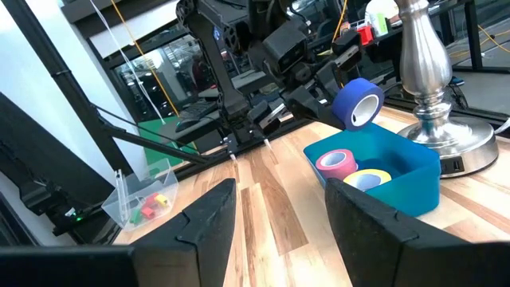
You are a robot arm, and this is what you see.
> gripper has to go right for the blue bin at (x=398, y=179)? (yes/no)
yes
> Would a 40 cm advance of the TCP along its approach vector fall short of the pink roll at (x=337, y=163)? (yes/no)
no
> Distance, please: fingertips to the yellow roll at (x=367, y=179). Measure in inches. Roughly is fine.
~10 in
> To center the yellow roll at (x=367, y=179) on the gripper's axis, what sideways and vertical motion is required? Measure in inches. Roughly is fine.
right 5 in, then down 4 in
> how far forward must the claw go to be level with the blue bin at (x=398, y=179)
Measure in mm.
~152 mm
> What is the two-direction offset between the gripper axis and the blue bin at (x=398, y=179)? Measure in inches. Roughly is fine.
right 5 in, then down 3 in
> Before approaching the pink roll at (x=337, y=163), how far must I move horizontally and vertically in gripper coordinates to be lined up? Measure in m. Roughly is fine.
right 0.09 m, then down 0.09 m
